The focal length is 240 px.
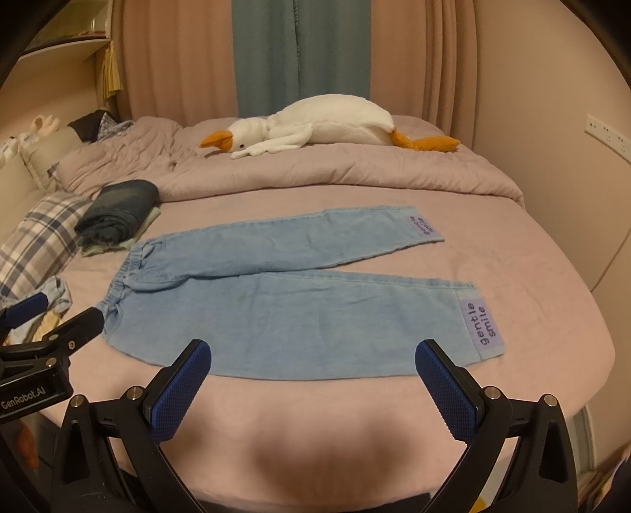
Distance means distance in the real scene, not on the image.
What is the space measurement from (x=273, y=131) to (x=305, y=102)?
0.520ft

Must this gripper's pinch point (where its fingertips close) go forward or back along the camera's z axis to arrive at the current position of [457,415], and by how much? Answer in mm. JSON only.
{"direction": "back", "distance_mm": 64}

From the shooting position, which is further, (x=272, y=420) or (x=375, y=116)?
(x=375, y=116)

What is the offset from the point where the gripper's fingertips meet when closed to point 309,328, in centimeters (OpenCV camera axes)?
(-1.0, 3.7, 18.3)

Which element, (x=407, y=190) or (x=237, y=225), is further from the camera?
(x=407, y=190)

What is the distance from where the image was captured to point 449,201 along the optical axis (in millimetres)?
568

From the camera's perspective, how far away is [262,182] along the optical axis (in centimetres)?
60.8

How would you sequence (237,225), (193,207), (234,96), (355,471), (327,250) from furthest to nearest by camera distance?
(234,96) > (193,207) > (237,225) > (327,250) > (355,471)

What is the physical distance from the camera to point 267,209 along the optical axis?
0.55 metres

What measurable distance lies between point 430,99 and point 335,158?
104.4 cm

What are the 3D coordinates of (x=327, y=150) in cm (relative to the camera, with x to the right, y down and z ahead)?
(3.3, -35.3, 64.9)

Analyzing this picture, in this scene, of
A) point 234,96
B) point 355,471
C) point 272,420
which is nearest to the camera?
point 355,471

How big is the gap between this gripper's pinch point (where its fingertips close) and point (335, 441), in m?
0.16

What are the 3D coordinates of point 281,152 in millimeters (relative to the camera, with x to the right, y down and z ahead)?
(-102, -348, 649)

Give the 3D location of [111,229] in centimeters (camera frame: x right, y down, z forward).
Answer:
(-50.0, -10.3, 43.1)

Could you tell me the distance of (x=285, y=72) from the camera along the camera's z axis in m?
0.97

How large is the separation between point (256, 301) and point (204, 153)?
29.06 inches

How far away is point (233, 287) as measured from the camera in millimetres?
367

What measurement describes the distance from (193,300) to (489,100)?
1729 mm

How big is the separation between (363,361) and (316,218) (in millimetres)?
325

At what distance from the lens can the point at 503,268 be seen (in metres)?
0.37

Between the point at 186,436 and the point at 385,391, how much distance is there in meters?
0.23

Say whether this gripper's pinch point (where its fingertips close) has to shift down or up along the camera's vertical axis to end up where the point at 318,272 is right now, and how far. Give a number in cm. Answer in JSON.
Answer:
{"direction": "up", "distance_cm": 3.5}

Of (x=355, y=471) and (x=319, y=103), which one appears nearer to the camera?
(x=355, y=471)

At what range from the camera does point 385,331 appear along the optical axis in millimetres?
302

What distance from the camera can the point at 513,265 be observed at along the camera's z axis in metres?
0.38

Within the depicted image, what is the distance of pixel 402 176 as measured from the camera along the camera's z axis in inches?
23.55
